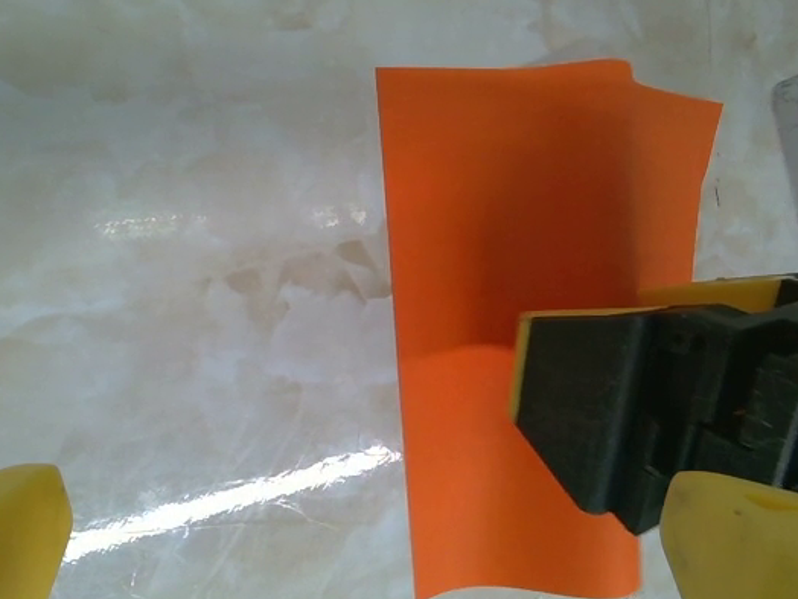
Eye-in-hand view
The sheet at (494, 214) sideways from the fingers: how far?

Right: 4.6 cm.

